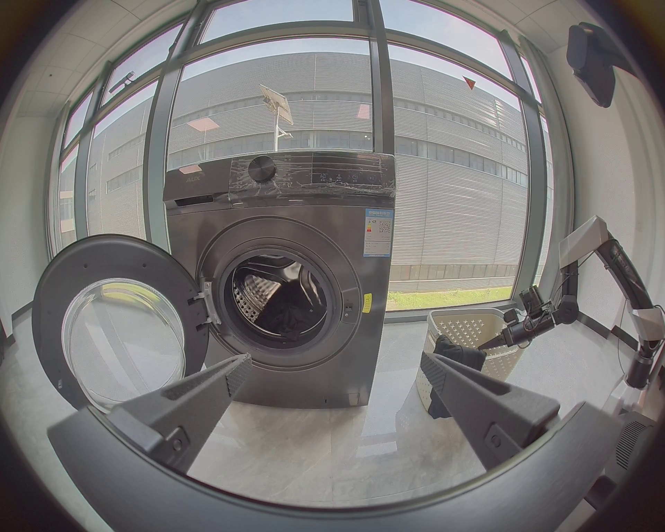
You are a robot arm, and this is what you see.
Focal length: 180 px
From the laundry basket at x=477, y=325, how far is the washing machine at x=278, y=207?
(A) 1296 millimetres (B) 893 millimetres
(B) 893 millimetres
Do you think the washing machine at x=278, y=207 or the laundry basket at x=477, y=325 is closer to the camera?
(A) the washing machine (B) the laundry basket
(A) the washing machine
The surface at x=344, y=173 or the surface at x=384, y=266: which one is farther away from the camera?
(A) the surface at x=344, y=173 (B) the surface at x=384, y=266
(B) the surface at x=384, y=266
